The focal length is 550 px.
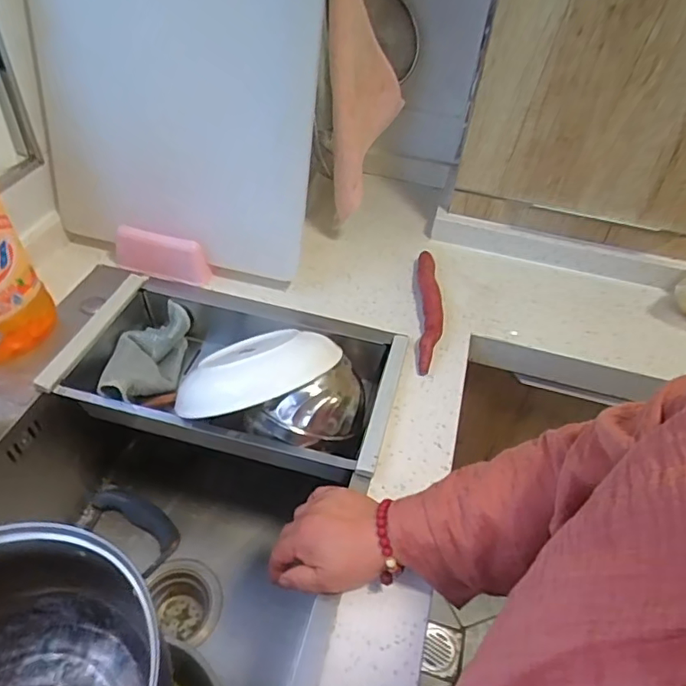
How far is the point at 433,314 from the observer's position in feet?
2.33

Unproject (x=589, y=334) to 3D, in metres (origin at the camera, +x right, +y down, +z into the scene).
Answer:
(0.333, -0.012, 0.742)

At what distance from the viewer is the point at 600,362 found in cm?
70.5

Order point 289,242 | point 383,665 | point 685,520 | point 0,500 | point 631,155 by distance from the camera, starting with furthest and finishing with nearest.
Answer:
point 289,242, point 631,155, point 0,500, point 383,665, point 685,520

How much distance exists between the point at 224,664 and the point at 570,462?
45.9 centimetres

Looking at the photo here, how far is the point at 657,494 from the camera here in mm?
264

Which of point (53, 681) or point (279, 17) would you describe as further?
point (279, 17)

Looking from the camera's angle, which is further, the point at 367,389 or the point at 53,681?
the point at 367,389

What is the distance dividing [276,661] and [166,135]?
0.96 metres

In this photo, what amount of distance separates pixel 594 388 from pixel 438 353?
228mm

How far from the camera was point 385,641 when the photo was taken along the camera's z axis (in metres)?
0.45

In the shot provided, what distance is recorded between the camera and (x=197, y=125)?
1.07 metres

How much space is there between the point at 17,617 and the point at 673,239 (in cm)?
91.7

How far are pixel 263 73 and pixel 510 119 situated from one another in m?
0.43

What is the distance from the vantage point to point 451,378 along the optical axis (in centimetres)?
65.9

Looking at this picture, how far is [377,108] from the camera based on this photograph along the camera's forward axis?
32.66 inches

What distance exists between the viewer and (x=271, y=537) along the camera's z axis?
0.72m

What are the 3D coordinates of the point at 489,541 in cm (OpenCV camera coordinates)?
(11.3, 15.2, 42.1)

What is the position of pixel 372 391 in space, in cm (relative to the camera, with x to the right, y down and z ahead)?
(3.9, 6.5, 73.1)

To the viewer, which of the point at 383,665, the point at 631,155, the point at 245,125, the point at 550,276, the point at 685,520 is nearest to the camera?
the point at 685,520

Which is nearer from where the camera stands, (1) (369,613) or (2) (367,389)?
(1) (369,613)

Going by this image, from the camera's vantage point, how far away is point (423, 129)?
980 mm

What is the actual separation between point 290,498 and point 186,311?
310 mm
